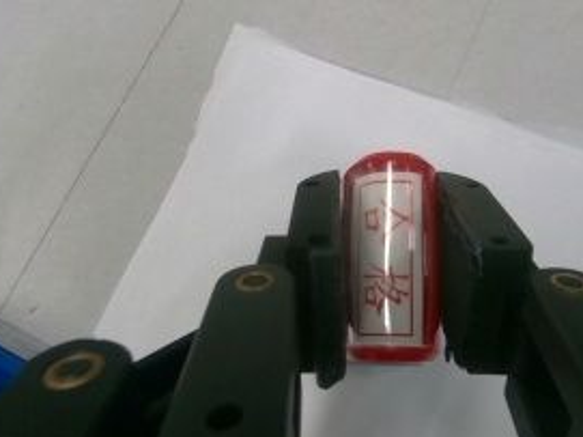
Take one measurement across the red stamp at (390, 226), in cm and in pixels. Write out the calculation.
Physical span: about 4.8 cm
Endpoints: (388, 151), (394, 362)
Span in the image = sqrt((394 - 388)^2 + (362 - 151)^2) = 211 px
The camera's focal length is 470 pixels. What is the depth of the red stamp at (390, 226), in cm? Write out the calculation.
Distance = focal length * physical span / span in the image = 470 * 4.8 / 211 = 10.7 cm
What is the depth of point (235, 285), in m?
0.079
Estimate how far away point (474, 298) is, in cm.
8.5
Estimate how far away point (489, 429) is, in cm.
12.9
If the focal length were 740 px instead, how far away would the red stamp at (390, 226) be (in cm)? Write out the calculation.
Distance = focal length * physical span / span in the image = 740 * 4.8 / 211 = 16.8 cm
